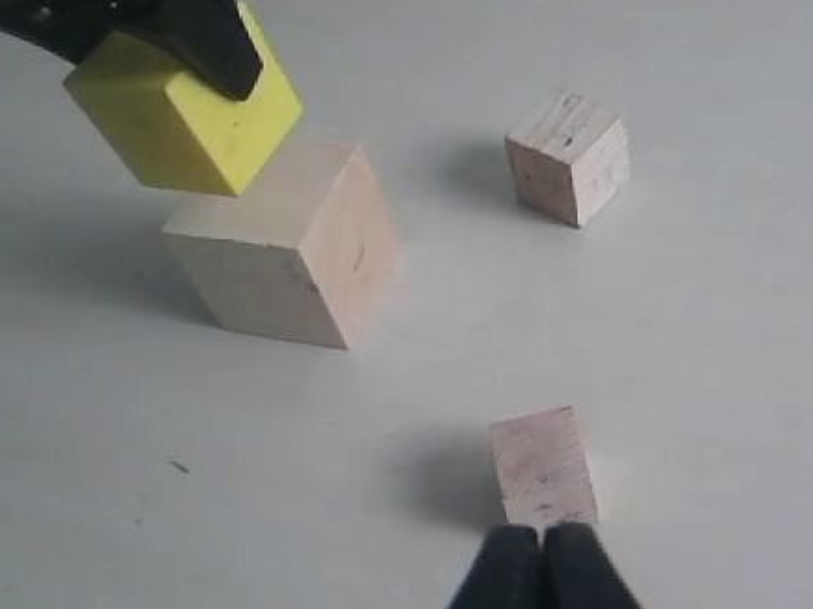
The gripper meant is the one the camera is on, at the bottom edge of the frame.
<question>From this vantage point, how far off is the yellow cube at 178,131 in cm?</question>
<answer>38 centimetres</answer>
<question>Aligning with the yellow cube at 178,131. Lateral correction? Vertical correction in cm?</question>
<answer>14 centimetres left, 2 centimetres up</answer>
<question>What's the camera depth reading for the small cube at 290,260 in cm?</question>
<answer>45 centimetres</answer>
<question>State the lateral offset of the small cube at 290,260 with respect to the gripper tips. Measure in cm.</question>
<answer>11 centimetres left</answer>
